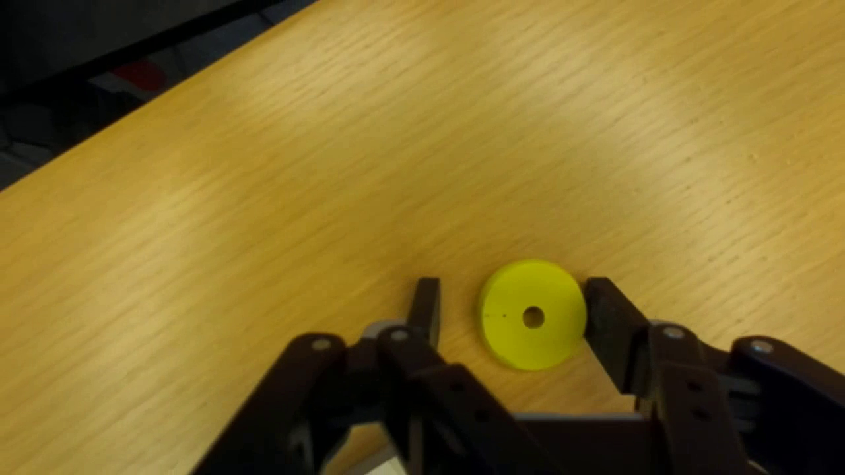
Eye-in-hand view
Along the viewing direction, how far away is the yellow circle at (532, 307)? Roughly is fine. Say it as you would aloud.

Six inches.

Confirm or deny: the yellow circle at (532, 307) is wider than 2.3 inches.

No.

